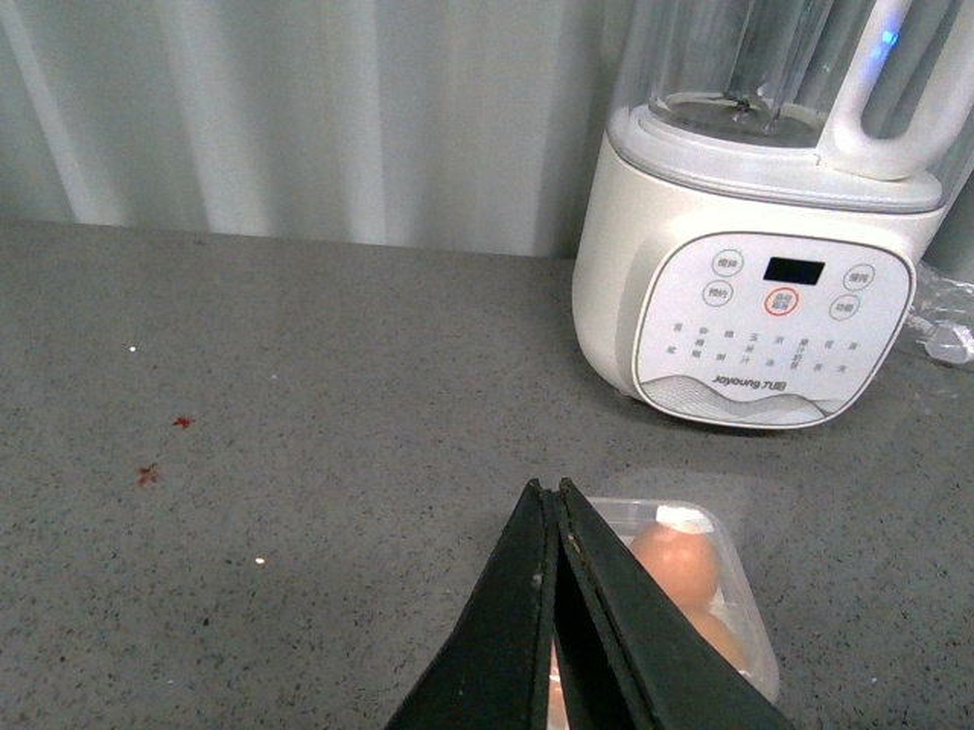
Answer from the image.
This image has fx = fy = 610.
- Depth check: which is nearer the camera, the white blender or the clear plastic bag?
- The white blender, by the look of it.
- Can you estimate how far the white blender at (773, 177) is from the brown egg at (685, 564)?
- Close to 21.7cm.
